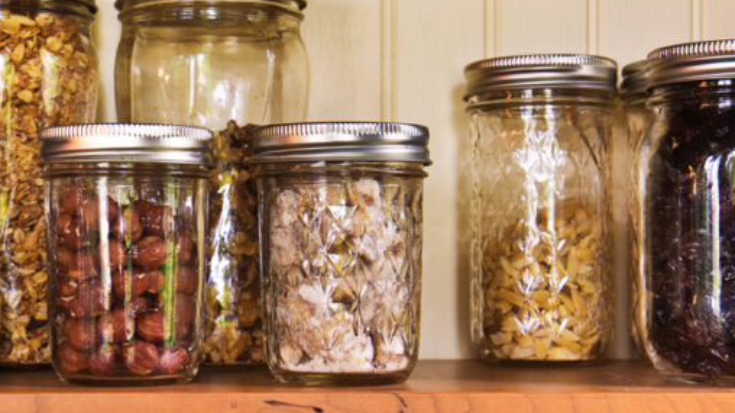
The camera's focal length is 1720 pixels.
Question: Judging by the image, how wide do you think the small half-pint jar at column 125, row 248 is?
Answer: 56 mm

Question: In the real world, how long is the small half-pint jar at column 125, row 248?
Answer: 98 mm

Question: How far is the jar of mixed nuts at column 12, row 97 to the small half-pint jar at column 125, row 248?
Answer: 105 mm

